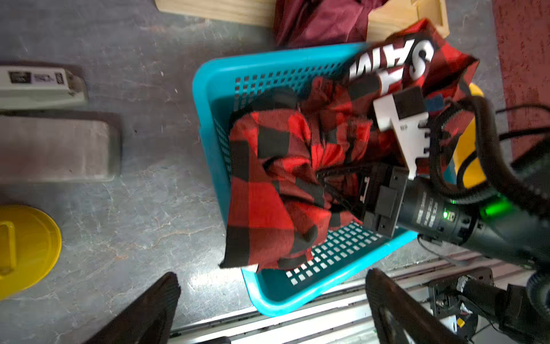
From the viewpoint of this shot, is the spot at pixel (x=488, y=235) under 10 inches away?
Yes.

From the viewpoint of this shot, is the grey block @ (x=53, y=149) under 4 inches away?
No.

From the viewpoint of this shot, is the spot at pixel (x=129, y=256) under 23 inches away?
Yes.

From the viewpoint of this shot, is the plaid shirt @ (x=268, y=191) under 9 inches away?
Yes.

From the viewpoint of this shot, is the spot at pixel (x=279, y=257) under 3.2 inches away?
No.

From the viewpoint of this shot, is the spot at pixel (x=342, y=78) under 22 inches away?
Yes.

